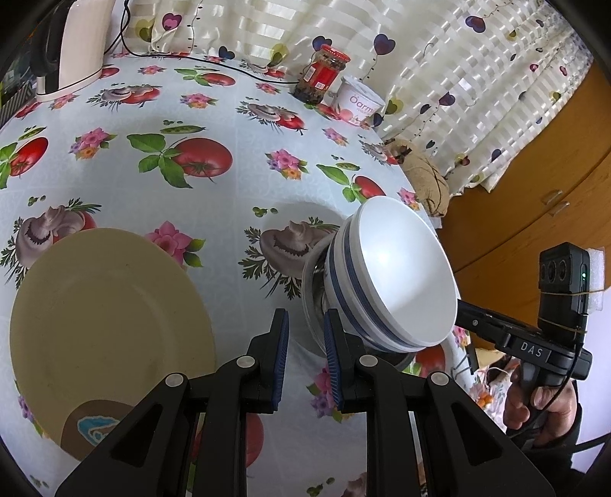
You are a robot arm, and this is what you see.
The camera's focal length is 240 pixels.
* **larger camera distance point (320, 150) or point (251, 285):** point (320, 150)
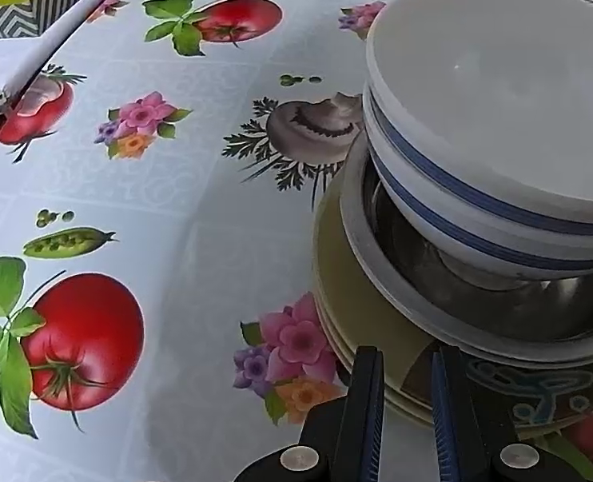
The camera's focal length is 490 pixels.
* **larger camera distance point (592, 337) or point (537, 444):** point (537, 444)
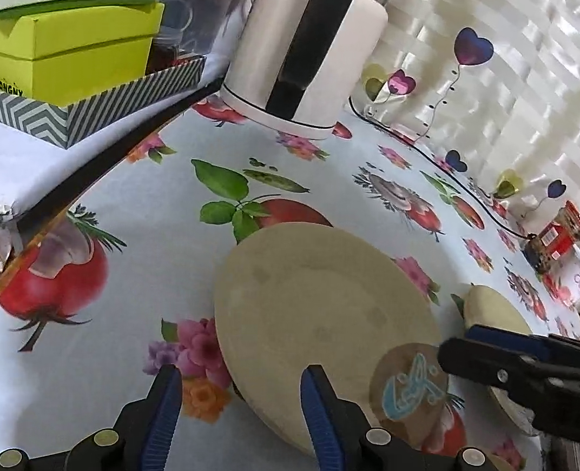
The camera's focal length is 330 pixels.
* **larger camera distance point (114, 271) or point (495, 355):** point (114, 271)
